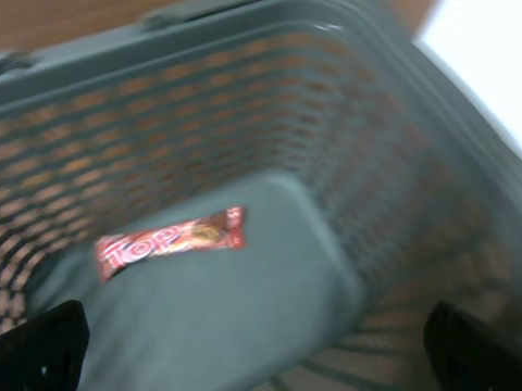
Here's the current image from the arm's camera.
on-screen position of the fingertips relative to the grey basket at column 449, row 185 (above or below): below
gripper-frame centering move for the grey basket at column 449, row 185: right by 14 centimetres, down by 3 centimetres
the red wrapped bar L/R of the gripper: left
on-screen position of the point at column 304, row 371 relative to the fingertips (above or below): below
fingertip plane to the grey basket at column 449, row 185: 16 centimetres
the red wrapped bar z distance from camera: 41 centimetres
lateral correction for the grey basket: right
